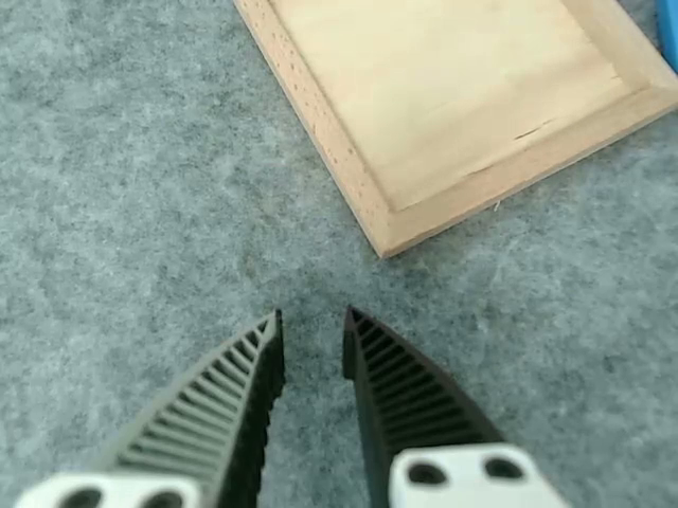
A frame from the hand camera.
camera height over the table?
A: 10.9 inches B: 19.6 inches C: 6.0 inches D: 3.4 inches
C: 6.0 inches
